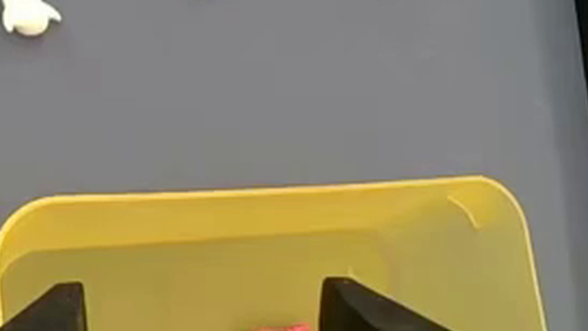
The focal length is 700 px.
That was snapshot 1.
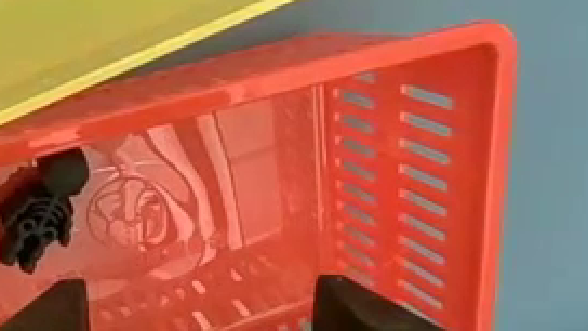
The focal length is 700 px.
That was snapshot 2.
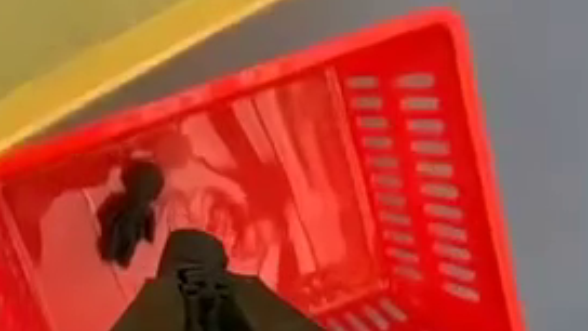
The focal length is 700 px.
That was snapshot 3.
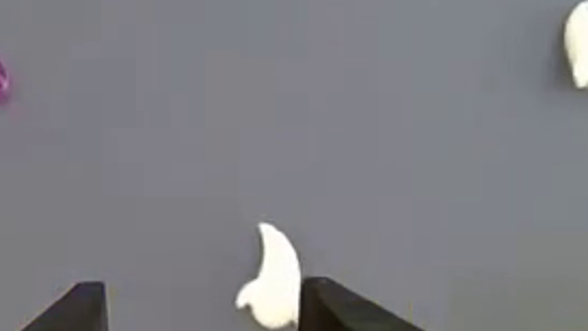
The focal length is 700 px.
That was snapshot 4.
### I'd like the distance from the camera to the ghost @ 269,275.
221 millimetres.

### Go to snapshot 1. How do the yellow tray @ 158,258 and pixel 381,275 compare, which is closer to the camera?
The yellow tray @ 158,258.

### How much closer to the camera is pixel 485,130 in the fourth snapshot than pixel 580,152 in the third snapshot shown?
43 millimetres.

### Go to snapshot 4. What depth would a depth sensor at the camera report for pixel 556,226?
253 millimetres.

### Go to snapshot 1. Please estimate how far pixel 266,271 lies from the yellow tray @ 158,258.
46 millimetres.

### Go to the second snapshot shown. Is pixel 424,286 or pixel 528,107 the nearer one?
Pixel 424,286.

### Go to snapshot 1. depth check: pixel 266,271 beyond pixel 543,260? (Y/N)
N.

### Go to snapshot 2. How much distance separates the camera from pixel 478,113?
164 millimetres.

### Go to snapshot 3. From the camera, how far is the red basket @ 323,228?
261 millimetres.

